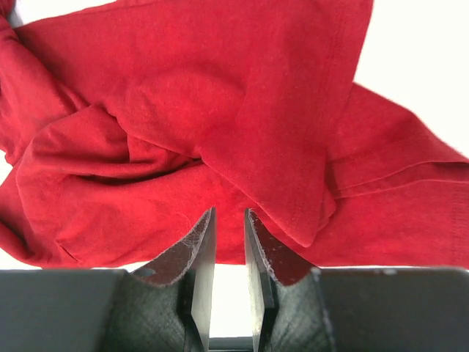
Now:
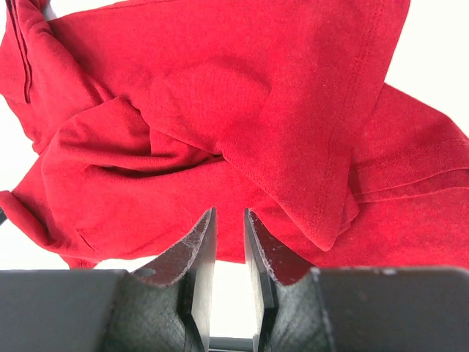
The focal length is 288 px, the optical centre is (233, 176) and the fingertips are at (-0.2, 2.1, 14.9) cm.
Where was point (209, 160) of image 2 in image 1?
[189, 164]
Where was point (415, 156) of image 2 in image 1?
[386, 152]
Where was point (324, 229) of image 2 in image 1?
[303, 226]
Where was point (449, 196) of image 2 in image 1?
[419, 188]
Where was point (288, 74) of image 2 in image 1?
[261, 77]
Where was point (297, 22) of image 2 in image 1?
[268, 25]
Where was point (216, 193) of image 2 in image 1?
[197, 196]
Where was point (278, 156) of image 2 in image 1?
[256, 158]
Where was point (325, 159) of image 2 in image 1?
[300, 159]
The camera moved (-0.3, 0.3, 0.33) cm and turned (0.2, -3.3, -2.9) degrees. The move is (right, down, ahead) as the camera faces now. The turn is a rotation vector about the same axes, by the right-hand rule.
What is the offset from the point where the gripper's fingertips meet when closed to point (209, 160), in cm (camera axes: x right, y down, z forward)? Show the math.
Same point in image 1: (189, 164)
Lens distortion: small
With the camera's turn undone = (189, 164) rotated by (-0.2, 3.3, 2.9) degrees = (206, 163)
Parallax in x = 206 - 209 = -3 px, too small to triangulate
Depth: about 26.4 cm
Right of the camera = (x - centre x) * depth / focal length = (209 - 233) * 26.4 / 288 = -2.2 cm
Down from the camera = (y - centre y) * depth / focal length = (160 - 176) * 26.4 / 288 = -1.5 cm
From the fingertips = (right, down, depth) - fingertips = (-2.2, -1.5, 26.4) - (-0.2, 2.1, 14.9) = (-2.0, -3.6, 11.5) cm
Between the fingers? no
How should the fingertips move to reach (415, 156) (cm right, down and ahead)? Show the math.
Same point in image 1: (386, 152)
Lens distortion: small
With the camera's turn undone = (386, 152) rotated by (-0.2, 3.3, 2.9) degrees = (409, 161)
Parallax in x = 409 - 415 = -6 px, too small to triangulate
Depth: about 20.8 cm
Right of the camera: about 13.4 cm
Down from the camera: about -1.5 cm
From the fingertips = (right, down, depth) - fingertips = (13.4, -1.5, 20.8) - (-0.2, 2.1, 14.9) = (13.6, -3.6, 5.9) cm
Between the fingers? no
